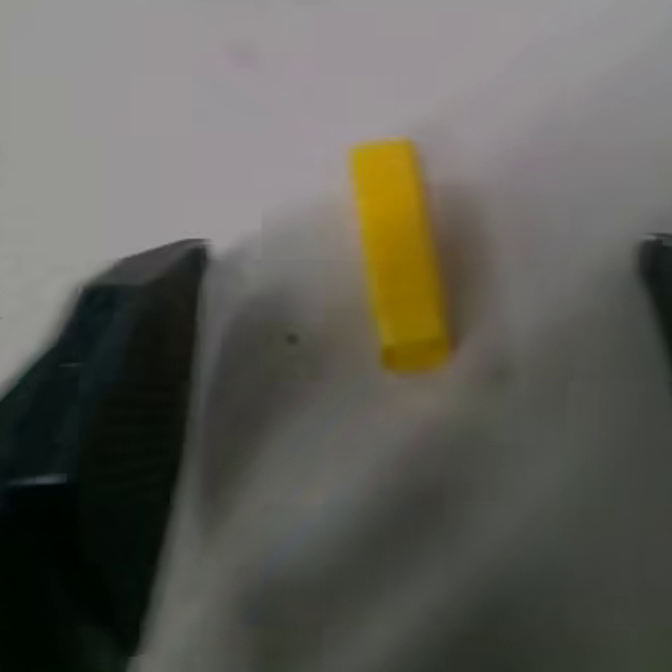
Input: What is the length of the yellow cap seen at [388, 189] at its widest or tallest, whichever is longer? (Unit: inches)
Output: 1.3
